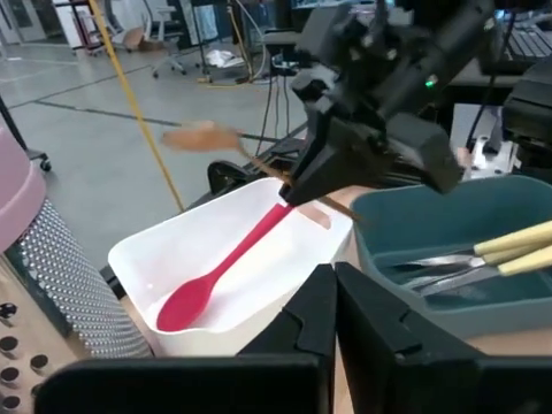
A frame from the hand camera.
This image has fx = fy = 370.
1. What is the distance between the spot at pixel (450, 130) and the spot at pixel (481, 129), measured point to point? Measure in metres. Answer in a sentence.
A string stretched from the spot at pixel (450, 130) to the spot at pixel (481, 129) would measure 0.085 metres.
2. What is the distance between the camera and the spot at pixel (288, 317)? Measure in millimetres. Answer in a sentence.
The camera sees the spot at pixel (288, 317) at a depth of 71 millimetres.
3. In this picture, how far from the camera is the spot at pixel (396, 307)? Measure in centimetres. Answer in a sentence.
In this image, the depth of the spot at pixel (396, 307) is roughly 7.4 centimetres.
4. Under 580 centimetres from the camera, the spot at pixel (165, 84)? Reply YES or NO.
YES
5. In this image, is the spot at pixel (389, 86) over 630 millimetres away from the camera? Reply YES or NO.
NO
